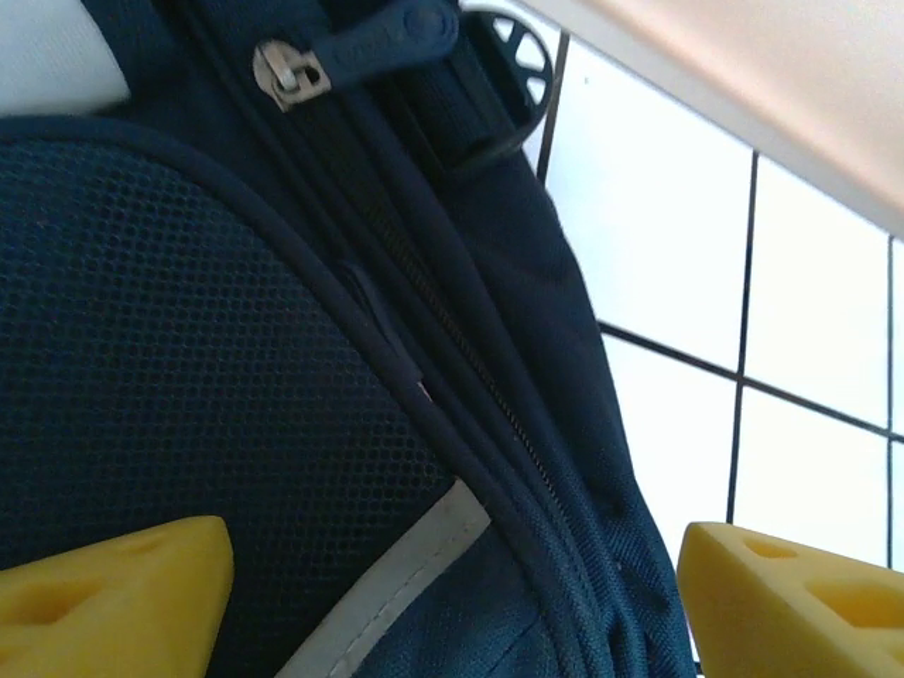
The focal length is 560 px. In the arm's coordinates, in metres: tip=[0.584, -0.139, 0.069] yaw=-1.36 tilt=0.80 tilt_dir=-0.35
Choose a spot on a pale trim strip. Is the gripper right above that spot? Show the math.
Pale trim strip: pixel (404, 572)
Going straight down, the gripper lands at: (457, 545)
Gap right in the image ≈ -0.010 m
Gap up in the image ≈ -0.004 m
Image right, in the arm's axes = (cos(yaw), sin(yaw)) = (cos(-1.36), sin(-1.36)) = (0.209, -0.978)
Image up, in the arm's axes = (-sin(yaw), cos(yaw)) = (0.978, 0.209)
Move = gap right * image right + gap up * image up = -0.010 * (0.209, -0.978) + (-0.004) * (0.978, 0.209) = (-0.006, 0.009) m
Target = tip + move = (0.584, -0.139) + (-0.006, 0.009) = (0.578, -0.130) m
Distance to move = sqrt((-0.006)^2 + 0.009^2) = 0.011 m
Lined up (within 0.02 m)? 0.011 < 0.02, so yes
